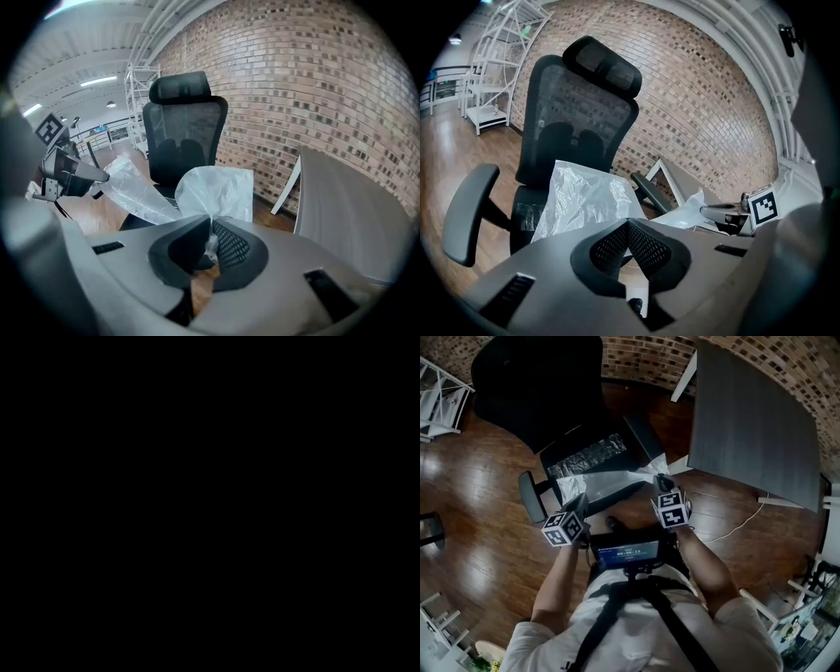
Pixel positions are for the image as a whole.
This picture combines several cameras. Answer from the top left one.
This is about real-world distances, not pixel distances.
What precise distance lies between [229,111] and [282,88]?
1.703 feet

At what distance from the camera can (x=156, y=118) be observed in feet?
1.66

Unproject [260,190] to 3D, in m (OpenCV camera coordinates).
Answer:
(0.549, 0.267, 0.989)

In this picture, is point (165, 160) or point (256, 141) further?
point (256, 141)

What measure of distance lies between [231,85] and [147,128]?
0.84 metres

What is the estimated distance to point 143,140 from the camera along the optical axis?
8.100 feet

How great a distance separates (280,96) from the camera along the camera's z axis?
1.827ft

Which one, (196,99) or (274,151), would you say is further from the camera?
(274,151)

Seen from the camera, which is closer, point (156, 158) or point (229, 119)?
point (156, 158)

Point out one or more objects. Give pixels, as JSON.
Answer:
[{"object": "sheet", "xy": [219, 187]}]

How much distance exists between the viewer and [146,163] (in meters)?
2.02

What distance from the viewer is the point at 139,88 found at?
4.935ft

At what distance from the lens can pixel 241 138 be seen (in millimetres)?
938

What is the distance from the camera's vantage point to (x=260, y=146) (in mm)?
835

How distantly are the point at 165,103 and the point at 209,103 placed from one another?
249 mm

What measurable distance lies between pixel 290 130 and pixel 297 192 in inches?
21.73

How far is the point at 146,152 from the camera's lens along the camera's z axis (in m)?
2.31

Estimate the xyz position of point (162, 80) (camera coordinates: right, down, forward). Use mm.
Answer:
(-258, -463, 403)
